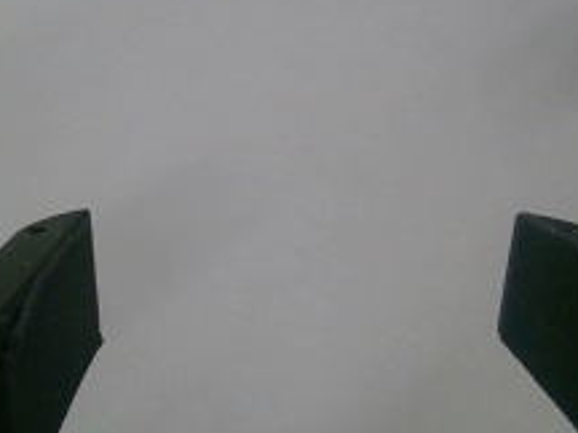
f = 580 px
1. What's the depth to the spot at (78,100)? Answer in centimeters. Answer in JSON.
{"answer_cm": 22.1}
2. How far away does the spot at (183,140) sit from the point where this was shot? Answer in centimeters. Answer in JSON.
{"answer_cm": 23.0}
3. Along the viewing direction, how far away is the spot at (194,78)? Answer in centimeters. Answer in JSON.
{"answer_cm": 24.6}
4. What's the straight distance from the spot at (557,92) over to the spot at (183,140)? Answer in centimeters. Answer in JSON.
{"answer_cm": 21.5}
5. camera distance: the spot at (228,298) less than the spot at (346,105)? Answer in JSON.
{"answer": true}
6. camera to the spot at (557,92) longer than camera to the spot at (453,215)? Answer in JSON.
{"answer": true}
